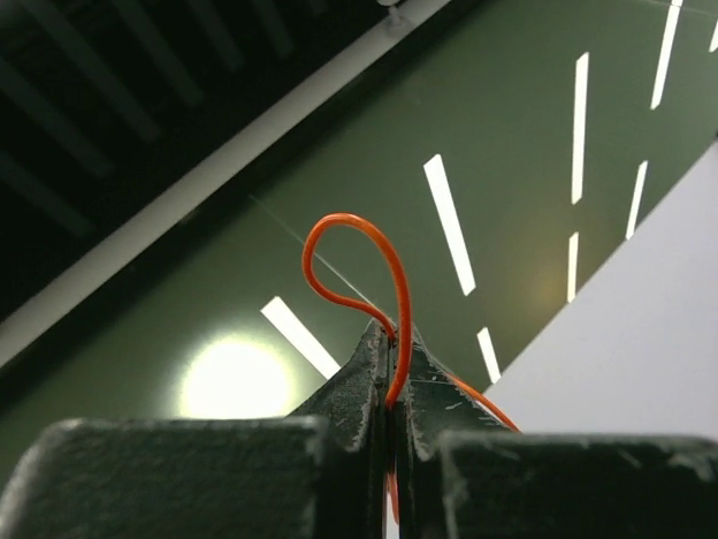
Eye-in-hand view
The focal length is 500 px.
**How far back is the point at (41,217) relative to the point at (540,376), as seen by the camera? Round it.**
56 centimetres.

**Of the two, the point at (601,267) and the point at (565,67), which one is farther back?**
The point at (565,67).

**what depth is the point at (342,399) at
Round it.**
10 centimetres.

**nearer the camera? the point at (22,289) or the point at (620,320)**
The point at (620,320).

